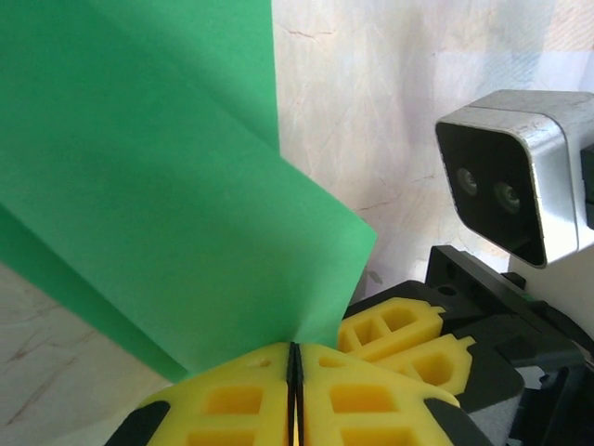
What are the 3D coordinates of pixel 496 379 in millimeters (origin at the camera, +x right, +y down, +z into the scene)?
(52, 40, 92)

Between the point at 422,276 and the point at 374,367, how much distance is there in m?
0.149

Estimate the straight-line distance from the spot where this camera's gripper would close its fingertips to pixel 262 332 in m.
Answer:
0.011

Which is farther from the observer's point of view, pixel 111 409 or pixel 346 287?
pixel 346 287

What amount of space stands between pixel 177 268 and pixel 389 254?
114 millimetres

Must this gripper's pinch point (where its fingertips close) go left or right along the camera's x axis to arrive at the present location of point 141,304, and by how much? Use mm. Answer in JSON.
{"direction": "left", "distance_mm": 31}

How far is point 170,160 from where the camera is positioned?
0.067 metres

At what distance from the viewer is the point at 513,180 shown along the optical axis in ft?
0.312

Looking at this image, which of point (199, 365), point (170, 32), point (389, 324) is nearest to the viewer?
point (170, 32)

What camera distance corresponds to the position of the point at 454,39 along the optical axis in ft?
0.515

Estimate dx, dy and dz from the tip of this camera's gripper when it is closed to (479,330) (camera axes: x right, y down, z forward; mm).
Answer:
(55, -3, 15)

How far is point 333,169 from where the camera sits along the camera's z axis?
11.5 centimetres

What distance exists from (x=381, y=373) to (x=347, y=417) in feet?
0.052

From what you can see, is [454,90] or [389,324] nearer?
[389,324]

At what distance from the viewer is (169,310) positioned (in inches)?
3.00

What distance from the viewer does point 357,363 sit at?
0.076 m

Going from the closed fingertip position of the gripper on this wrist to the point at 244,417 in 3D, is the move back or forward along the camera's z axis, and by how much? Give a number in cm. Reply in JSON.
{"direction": "back", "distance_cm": 3.4}

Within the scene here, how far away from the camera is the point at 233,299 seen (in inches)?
3.35

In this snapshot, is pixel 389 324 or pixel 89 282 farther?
pixel 389 324

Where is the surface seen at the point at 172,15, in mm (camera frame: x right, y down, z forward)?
(-21, -37, 63)

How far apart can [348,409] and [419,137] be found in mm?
121

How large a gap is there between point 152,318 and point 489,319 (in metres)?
0.097

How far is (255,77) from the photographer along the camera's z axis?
0.269 feet

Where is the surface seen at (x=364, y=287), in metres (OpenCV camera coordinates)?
(0.031, 0.027, 0.156)

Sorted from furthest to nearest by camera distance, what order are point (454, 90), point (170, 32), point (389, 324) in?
point (454, 90) > point (389, 324) > point (170, 32)

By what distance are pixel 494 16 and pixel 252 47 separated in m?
0.170

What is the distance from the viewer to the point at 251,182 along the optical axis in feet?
0.263
